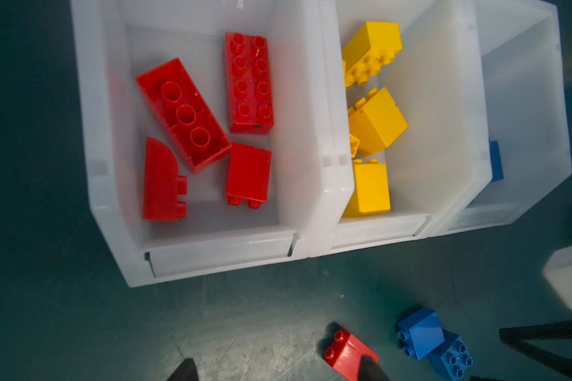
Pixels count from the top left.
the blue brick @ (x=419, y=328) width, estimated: 0.044 m.
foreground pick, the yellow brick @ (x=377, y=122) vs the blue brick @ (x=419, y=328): The yellow brick.
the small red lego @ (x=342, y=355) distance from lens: 0.215 m.
